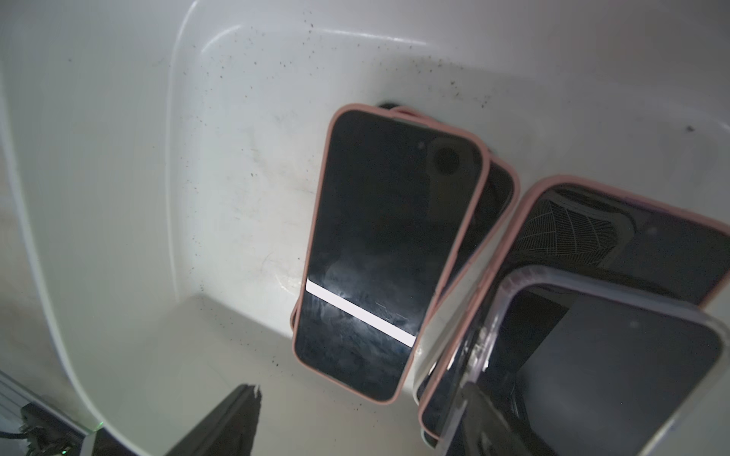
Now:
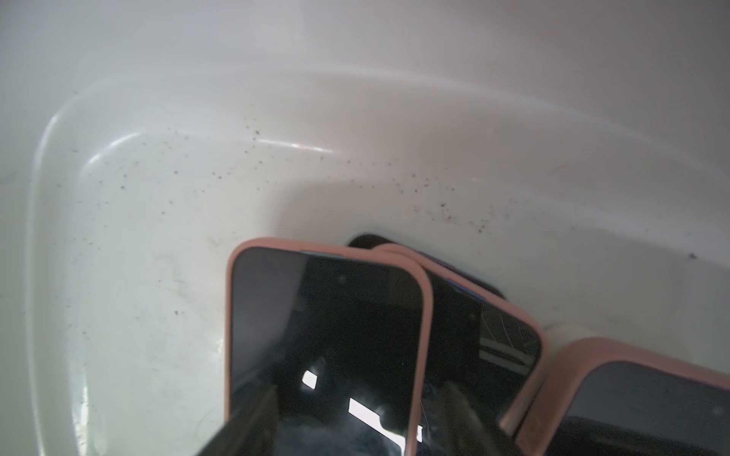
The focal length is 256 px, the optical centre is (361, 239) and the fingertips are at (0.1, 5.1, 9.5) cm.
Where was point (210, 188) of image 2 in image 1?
[277, 75]
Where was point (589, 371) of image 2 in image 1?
[544, 190]
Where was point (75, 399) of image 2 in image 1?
[189, 235]
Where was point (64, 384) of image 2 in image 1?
[184, 222]
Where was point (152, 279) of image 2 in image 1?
[237, 148]
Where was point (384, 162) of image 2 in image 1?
[406, 46]
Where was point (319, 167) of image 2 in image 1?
[356, 53]
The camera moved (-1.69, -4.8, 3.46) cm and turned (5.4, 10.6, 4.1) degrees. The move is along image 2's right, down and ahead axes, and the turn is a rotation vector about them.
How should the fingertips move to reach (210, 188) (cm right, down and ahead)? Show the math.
Same point in image 1: (277, 75)
Lens distortion: small, but non-square pixels can throw off triangulation
Depth by eye ≈ 10.3 cm
Right of the camera ≈ -6.1 cm
Down from the camera ≈ -1.9 cm
From the fingertips = (right, down, depth) − fingertips = (-6.1, -1.9, 10.3) − (0.1, 5.1, 9.5) = (-6.2, -7.0, 0.8) cm
Would the fingertips close on that exact spot? no
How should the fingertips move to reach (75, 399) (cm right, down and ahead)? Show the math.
Same point in image 1: (189, 235)
Lens distortion: small, but non-square pixels can throw off triangulation
Depth by eye ≈ 11.9 cm
Right of the camera ≈ -13.4 cm
Down from the camera ≈ 6.9 cm
From the fingertips = (right, down, depth) − fingertips = (-13.4, 6.9, 11.9) − (0.1, 5.1, 9.5) = (-13.5, 1.8, 2.4) cm
Would the fingertips close on that exact spot? no
